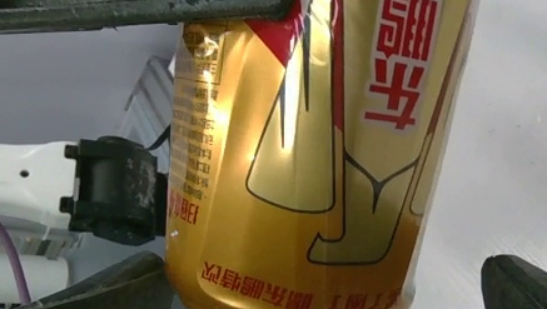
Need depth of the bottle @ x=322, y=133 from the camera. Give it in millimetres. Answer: 104
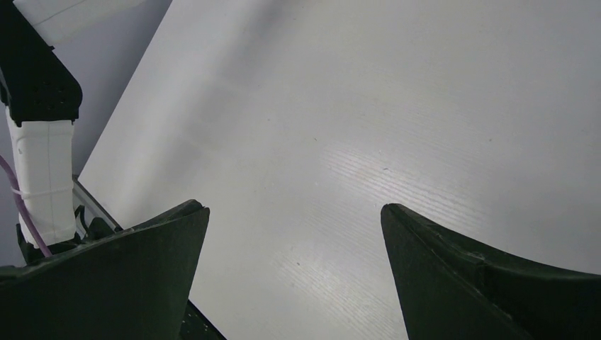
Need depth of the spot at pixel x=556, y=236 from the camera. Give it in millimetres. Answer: 286
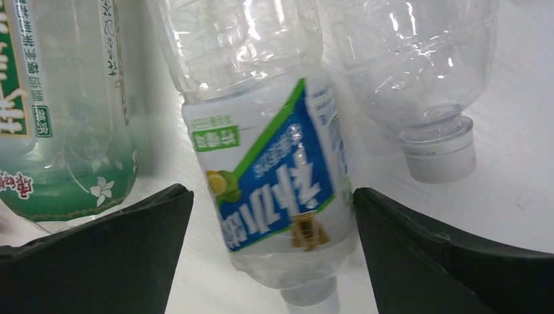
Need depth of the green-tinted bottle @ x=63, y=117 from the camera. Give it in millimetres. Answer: 127
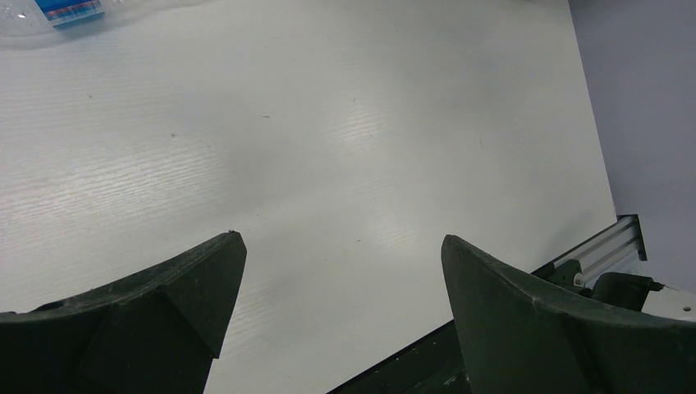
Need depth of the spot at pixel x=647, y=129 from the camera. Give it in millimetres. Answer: 615
